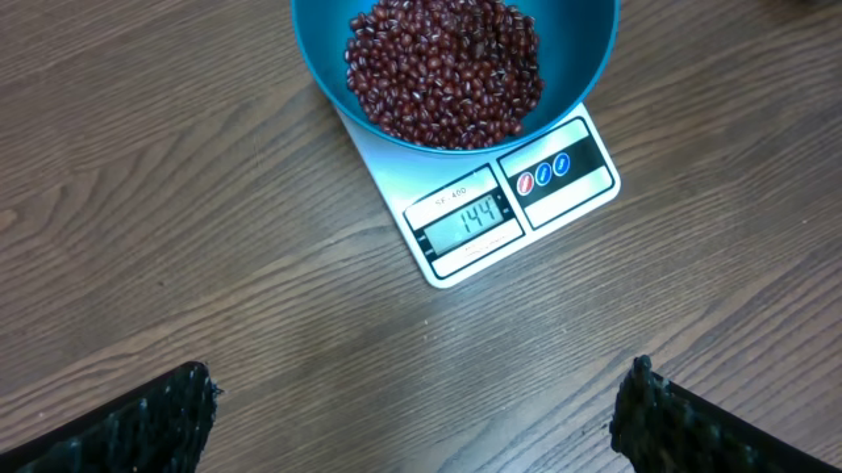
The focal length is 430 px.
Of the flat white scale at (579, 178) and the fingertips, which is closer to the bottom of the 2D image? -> the fingertips
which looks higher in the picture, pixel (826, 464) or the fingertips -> the fingertips
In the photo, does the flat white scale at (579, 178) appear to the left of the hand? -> no
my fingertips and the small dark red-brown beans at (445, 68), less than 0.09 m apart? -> no
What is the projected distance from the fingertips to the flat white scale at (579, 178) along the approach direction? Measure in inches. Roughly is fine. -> 8 in
